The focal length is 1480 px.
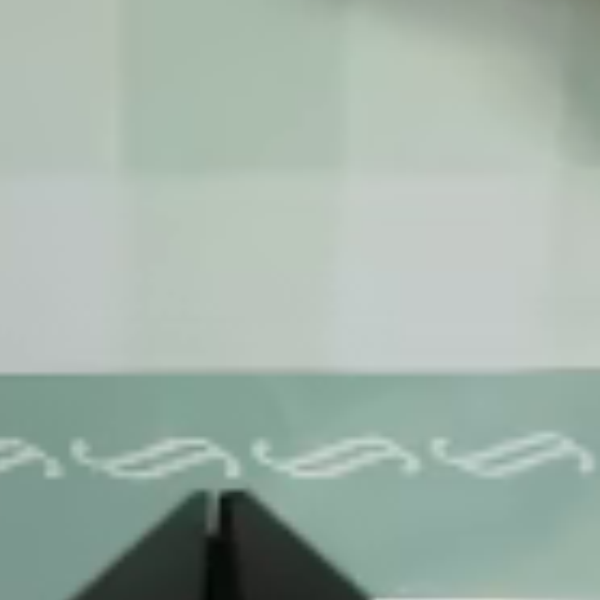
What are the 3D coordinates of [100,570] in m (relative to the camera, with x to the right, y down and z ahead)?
(-0.043, 0.058, 0.314)

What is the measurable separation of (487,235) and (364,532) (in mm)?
71

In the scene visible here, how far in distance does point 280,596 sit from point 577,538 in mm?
178

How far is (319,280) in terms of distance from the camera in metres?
0.293

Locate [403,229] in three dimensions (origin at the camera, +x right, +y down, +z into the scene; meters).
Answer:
(0.020, -0.014, 0.291)

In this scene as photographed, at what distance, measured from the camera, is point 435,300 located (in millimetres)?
298

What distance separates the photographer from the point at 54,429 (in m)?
0.299

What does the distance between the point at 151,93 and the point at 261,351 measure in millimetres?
58

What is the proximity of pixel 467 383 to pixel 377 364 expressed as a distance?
19 mm

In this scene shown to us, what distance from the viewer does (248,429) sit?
30.4 cm

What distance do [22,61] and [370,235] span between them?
7.5 centimetres

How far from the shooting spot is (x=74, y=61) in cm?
26.9

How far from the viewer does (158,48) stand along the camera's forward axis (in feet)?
0.884

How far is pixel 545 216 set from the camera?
293 millimetres

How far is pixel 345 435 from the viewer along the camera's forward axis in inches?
12.11

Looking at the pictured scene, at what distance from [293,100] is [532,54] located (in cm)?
4.6

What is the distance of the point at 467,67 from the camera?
0.279 meters

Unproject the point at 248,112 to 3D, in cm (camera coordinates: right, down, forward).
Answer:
(-1.0, -3.5, 27.7)
